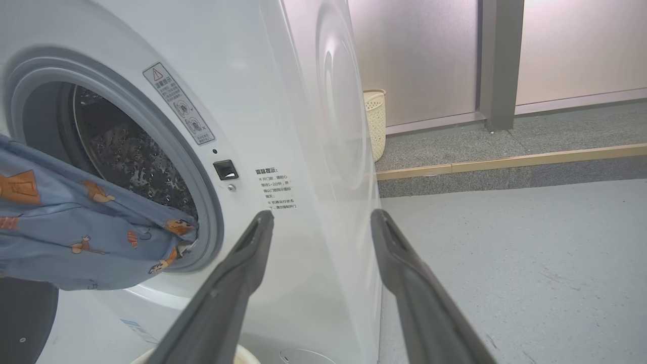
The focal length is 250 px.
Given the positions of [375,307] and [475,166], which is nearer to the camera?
[375,307]

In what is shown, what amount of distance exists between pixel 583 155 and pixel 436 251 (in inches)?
22.41

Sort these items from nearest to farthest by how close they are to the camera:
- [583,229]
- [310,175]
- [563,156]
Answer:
[310,175]
[583,229]
[563,156]

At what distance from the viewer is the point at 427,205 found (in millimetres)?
912

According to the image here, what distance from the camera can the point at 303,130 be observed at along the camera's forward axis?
226 mm

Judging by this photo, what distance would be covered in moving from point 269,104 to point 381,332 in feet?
1.83

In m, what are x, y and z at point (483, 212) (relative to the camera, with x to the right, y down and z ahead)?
(0.535, 0.101, 0.812)

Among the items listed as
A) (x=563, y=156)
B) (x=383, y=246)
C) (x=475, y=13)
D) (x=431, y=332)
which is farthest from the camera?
(x=475, y=13)

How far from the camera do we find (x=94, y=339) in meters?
0.76

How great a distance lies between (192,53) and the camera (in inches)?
7.71

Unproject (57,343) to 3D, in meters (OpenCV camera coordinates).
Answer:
(-0.883, 0.542, 0.771)

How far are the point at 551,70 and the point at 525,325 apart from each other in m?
1.05

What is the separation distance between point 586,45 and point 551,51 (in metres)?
0.13

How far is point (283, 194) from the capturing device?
248 millimetres

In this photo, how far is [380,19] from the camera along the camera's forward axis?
1.02 metres

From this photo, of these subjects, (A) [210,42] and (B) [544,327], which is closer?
(A) [210,42]

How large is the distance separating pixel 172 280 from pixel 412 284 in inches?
19.51

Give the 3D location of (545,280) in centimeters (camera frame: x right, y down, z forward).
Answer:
(53.3, 23.5, 56.9)

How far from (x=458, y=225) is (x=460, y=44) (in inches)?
29.66

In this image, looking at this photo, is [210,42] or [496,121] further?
[496,121]

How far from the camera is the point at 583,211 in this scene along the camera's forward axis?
2.311ft

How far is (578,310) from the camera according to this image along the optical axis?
49.3 centimetres

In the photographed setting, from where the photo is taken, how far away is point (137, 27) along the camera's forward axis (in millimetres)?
196
